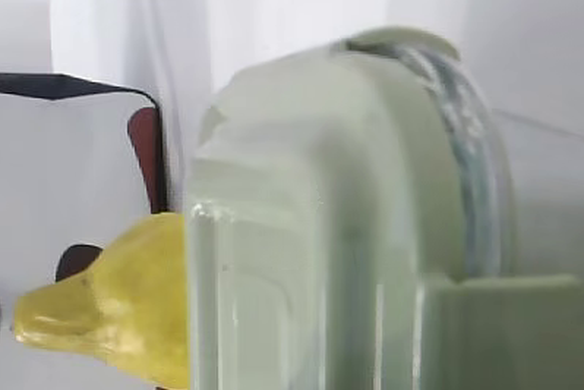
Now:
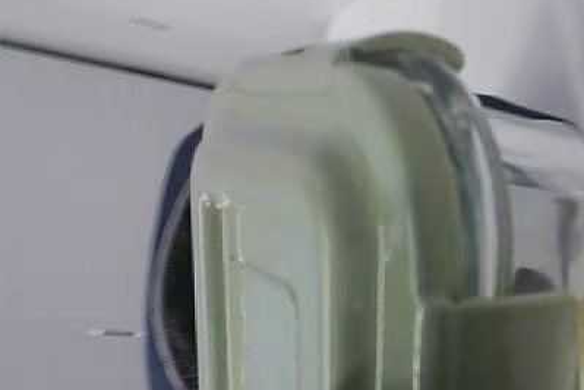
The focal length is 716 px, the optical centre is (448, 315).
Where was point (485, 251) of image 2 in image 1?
moved
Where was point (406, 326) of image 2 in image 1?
moved
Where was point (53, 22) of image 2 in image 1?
out of view
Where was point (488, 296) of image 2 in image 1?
moved
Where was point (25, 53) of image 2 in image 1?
out of view
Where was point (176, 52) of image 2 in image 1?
out of view
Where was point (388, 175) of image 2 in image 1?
moved
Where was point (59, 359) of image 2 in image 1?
out of view
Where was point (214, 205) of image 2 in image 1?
moved
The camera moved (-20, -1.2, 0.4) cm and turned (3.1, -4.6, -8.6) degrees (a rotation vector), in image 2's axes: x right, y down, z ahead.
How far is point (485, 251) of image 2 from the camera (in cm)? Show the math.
Same point in image 1: it moved, so can't triangulate
Depth by eye: about 9.2 cm
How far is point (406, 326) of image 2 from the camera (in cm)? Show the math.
Same point in image 1: it moved, so can't triangulate
Depth by eye: about 9.1 cm
